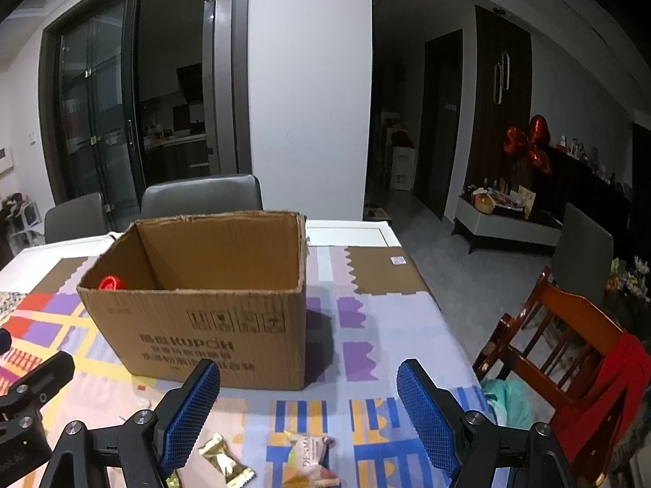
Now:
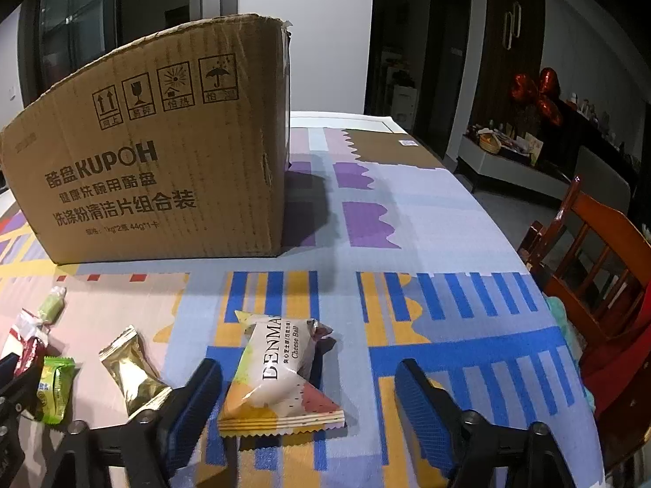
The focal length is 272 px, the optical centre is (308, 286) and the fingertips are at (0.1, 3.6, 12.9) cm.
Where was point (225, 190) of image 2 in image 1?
[274, 365]
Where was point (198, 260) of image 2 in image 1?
[252, 391]
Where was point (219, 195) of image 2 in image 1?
[270, 367]
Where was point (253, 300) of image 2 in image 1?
[290, 419]
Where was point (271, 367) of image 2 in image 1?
[306, 461]
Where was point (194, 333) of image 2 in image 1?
[257, 438]
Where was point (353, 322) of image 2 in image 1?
[345, 431]
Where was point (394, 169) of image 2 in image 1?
[383, 301]
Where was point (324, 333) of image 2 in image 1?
[330, 441]
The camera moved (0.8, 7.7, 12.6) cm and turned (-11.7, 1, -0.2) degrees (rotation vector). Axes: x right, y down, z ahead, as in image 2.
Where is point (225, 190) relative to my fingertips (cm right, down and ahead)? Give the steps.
Same point in image 1: (274, 365)
Lens distortion: too large to triangulate
Depth by eye ≈ 13.8 cm
Right of the camera ≈ -4.6 cm
Down from the camera ≈ -5.3 cm
Offset = (right, down, depth) − fingertips = (-4.6, -5.3, 13.8) − (0.1, 3.6, 12.9) = (-4.7, -8.9, 0.9) cm
If I closed now, would that point be between the fingertips? no
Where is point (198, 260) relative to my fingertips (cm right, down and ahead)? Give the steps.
Same point in image 1: (252, 391)
Lens distortion: too large to triangulate
Depth by eye ≈ 18.2 cm
Right of the camera ≈ -7.9 cm
Down from the camera ≈ -1.9 cm
Offset = (right, down, depth) − fingertips = (-7.9, -1.9, 18.2) − (0.1, 3.6, 12.9) = (-8.0, -5.5, 5.3) cm
If I closed now, would that point be between the fingertips? no
